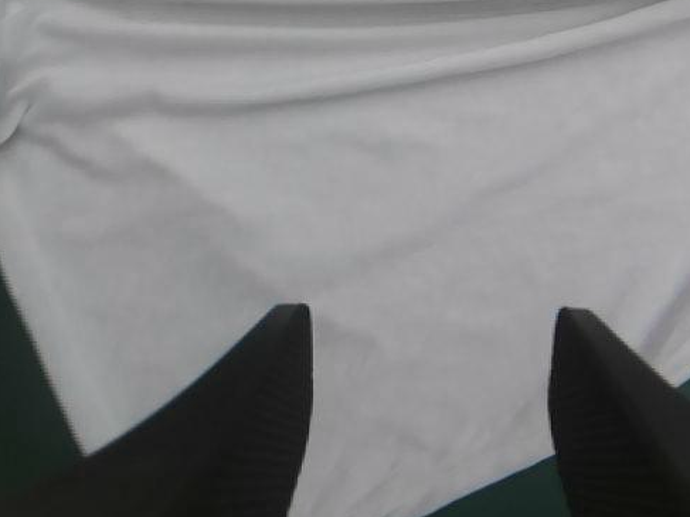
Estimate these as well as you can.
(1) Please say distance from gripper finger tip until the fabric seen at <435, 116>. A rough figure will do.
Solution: Roughly 217 mm
